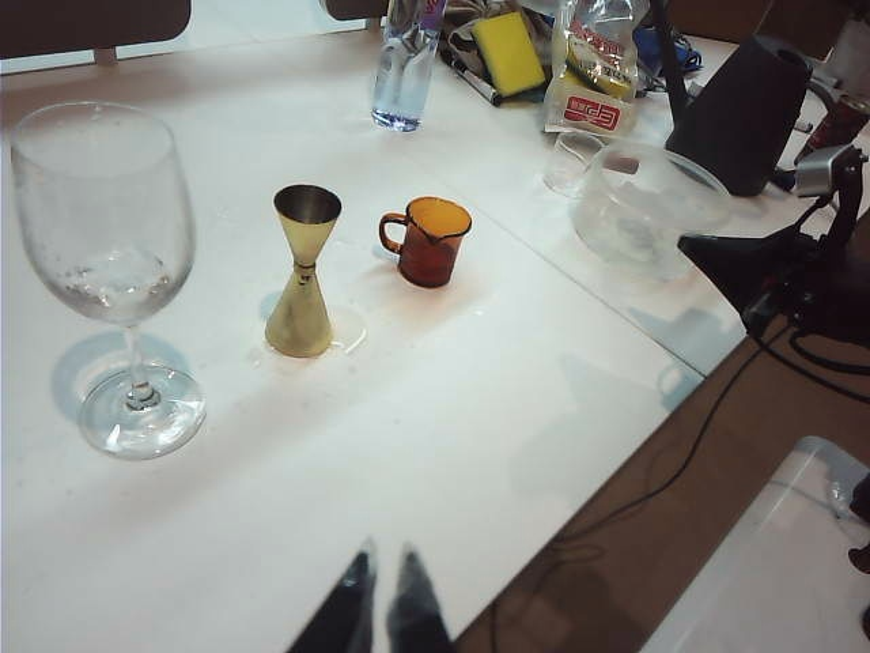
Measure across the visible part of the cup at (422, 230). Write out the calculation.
Real span ~ 7.6 cm
Endpoints: (404, 276), (436, 197)
Apparent span = sqrt((436 - 404)**2 + (276 - 197)**2) = 85 px
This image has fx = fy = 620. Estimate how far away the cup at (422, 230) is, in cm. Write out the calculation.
Depth = focal length * real span / apparent span = 620 * 7.6 / 85 = 55.4 cm
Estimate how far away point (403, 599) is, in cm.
36.1
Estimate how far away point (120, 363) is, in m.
0.428
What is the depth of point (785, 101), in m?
0.748
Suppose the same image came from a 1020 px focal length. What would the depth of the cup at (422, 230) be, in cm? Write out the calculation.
Depth = focal length * real span / apparent span = 1020 * 7.6 / 85 = 91.2 cm
